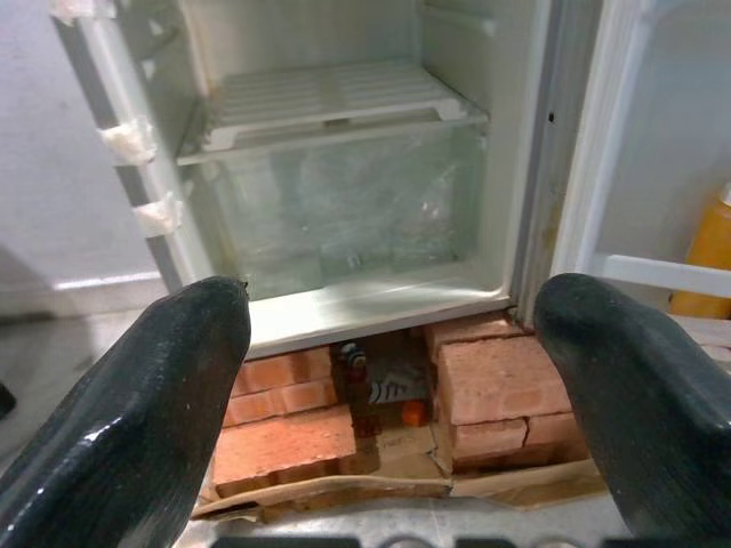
Where in the image can you see any bricks?
(x=327, y=438)
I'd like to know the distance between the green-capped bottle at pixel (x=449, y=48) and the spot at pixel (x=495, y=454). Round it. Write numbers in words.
not found
